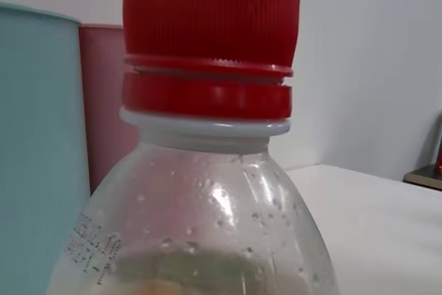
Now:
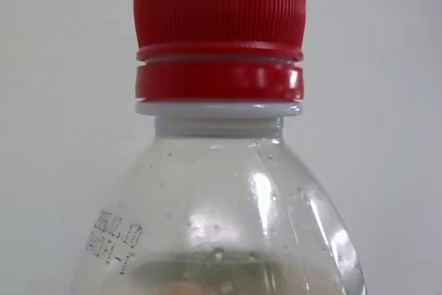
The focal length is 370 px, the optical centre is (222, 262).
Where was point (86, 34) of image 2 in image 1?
out of view
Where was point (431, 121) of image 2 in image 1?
out of view
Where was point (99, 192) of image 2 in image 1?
out of view
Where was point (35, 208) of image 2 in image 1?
out of view
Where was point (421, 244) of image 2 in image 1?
out of view
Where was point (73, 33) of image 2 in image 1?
out of view
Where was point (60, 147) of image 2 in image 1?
out of view
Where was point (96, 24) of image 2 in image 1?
out of view
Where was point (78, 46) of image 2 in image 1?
out of view
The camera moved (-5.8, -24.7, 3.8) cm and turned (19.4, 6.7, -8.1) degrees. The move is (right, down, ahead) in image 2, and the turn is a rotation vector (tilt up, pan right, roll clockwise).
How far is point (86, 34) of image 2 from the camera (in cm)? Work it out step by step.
Match in image 1: out of view, so can't triangulate
Depth by eye ≈ 31.1 cm
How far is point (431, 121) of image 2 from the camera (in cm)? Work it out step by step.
Match in image 1: out of view, so can't triangulate
Depth by eye ≈ 96.4 cm
